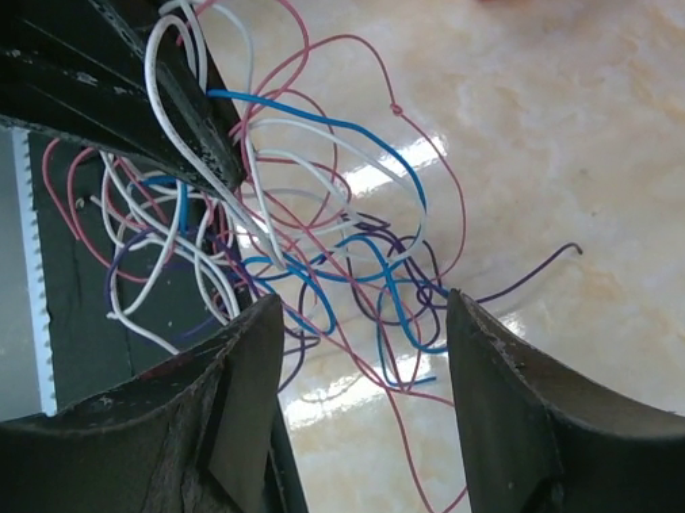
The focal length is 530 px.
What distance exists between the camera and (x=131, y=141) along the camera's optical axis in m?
0.162

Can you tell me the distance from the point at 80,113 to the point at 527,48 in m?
0.240

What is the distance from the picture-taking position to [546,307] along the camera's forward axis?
0.260m

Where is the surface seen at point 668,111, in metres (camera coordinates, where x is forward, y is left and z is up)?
(0.261, -0.170, 0.075)

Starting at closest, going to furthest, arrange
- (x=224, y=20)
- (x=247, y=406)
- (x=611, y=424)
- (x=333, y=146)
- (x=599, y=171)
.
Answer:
(x=611, y=424) < (x=247, y=406) < (x=599, y=171) < (x=333, y=146) < (x=224, y=20)

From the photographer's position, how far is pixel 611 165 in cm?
26.4

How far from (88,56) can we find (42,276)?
256 mm

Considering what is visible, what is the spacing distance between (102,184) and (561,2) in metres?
0.309

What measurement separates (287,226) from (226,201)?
0.139 m

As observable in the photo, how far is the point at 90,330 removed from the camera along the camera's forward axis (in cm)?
33.5

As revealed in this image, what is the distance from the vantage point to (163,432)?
64 millimetres

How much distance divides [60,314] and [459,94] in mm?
281

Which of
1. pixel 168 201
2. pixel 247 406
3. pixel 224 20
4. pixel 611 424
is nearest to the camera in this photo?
pixel 611 424

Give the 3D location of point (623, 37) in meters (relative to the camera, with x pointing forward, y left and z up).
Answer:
(0.276, -0.155, 0.121)

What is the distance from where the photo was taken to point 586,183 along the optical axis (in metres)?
0.266

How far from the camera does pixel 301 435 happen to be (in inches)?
11.26

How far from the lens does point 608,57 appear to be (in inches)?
10.90

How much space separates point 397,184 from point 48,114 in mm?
185

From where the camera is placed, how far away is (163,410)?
0.242 ft

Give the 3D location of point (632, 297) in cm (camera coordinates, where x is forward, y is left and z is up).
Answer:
(24.8, -14.1, -2.0)

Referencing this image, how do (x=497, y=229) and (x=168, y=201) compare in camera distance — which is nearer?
(x=497, y=229)

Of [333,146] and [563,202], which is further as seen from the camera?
[333,146]

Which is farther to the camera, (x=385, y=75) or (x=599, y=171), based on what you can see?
(x=385, y=75)
